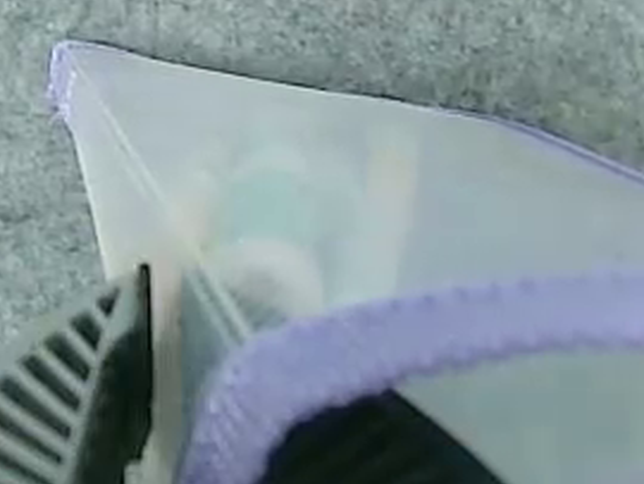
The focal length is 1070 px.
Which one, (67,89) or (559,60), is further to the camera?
(559,60)

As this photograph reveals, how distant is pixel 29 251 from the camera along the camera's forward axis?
10.88 inches

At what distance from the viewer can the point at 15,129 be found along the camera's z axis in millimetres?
277

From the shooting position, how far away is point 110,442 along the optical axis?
116mm

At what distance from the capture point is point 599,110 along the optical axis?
33.2 centimetres

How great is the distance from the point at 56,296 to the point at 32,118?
0.156 ft

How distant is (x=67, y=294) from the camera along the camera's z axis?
0.279 meters

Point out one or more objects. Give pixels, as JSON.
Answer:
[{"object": "pouch", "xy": [442, 268]}]

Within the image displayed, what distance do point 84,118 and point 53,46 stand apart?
30mm

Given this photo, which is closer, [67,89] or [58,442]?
[58,442]

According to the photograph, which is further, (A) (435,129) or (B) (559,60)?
(B) (559,60)

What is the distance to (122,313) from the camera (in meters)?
0.135

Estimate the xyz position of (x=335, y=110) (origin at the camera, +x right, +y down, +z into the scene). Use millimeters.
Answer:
(4, -35, 285)

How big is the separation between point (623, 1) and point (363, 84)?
92mm

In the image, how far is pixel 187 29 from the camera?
0.294m

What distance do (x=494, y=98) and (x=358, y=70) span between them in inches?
1.69

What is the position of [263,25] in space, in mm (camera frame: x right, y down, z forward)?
(-16, -62, 301)

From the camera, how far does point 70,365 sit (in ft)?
0.398
